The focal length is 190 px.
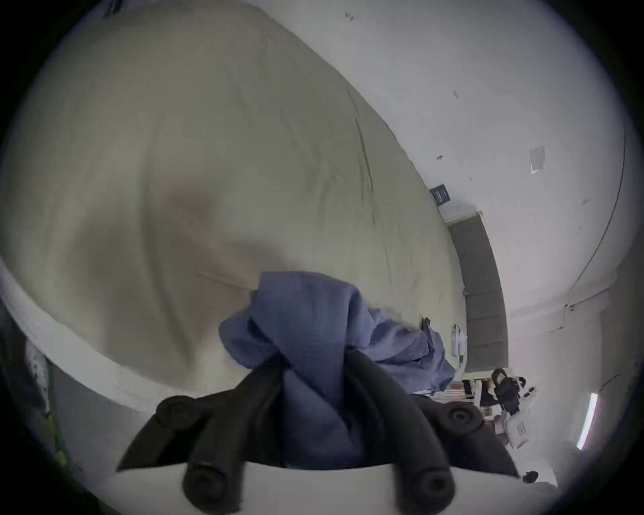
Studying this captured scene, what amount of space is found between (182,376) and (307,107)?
1.415ft

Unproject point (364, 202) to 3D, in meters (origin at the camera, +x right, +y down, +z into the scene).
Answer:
(0.078, -0.103, 0.338)

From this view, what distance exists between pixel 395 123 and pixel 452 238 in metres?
0.935

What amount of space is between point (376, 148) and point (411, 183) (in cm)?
31.2

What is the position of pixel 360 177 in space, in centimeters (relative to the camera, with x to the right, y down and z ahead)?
(7.5, -16.1, 35.3)

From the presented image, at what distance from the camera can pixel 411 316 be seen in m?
0.387

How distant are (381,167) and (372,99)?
67.0 centimetres

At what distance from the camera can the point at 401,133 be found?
2.963ft

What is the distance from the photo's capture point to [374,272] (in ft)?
1.002

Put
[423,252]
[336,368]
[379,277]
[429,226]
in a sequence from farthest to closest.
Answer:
[429,226] → [423,252] → [379,277] → [336,368]

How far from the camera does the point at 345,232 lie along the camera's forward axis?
0.271 meters

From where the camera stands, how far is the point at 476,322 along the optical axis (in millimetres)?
855

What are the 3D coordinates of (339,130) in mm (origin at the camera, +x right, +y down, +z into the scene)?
(38, -282, 357)

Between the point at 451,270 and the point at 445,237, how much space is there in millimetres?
246

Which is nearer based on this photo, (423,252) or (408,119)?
(423,252)

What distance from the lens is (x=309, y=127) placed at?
0.905 ft

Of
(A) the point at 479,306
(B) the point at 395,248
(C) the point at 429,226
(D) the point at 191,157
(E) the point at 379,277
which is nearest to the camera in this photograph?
(D) the point at 191,157

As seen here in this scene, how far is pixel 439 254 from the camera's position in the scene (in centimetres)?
77.3

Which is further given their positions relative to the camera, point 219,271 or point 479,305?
point 479,305

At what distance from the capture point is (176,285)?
0.364 ft

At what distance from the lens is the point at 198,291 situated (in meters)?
0.123

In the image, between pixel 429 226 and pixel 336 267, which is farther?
pixel 429 226

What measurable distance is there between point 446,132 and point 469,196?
580 millimetres
